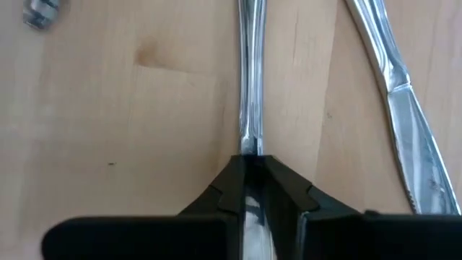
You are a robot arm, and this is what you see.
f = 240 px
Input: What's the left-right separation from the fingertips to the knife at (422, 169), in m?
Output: right by 0.078
